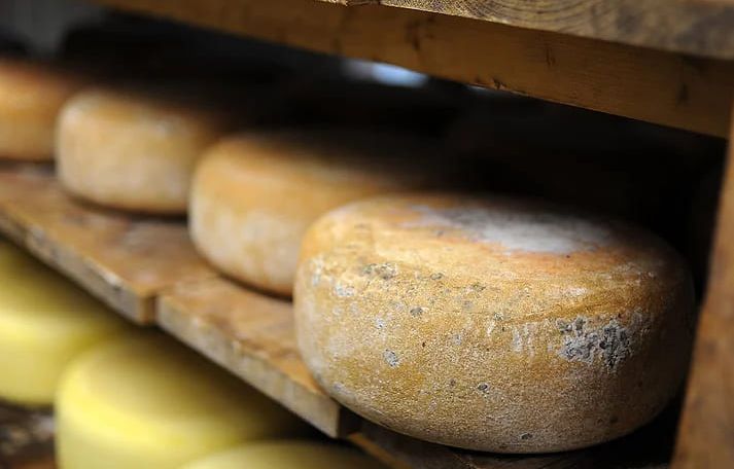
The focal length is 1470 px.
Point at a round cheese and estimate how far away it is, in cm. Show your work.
Pixel: (492, 321)
Opposite edges: (294, 296), (690, 346)
Size in pixels = sqrt((690 - 294)^2 + (346 - 296)^2) = 399 px
Real size ≈ 24.5 cm
Distance from the camera = focal length * real size / size in pixels = 1470 * 24.5 / 399 = 90.3 cm
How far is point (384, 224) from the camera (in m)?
0.98
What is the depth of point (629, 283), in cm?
90.0
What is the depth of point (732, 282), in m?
0.72
